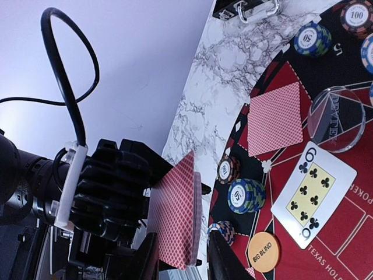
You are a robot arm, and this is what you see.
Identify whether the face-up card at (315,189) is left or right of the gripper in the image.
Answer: right
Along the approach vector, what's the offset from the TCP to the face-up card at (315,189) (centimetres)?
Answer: 5.7
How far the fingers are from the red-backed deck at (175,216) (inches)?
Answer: 1.0
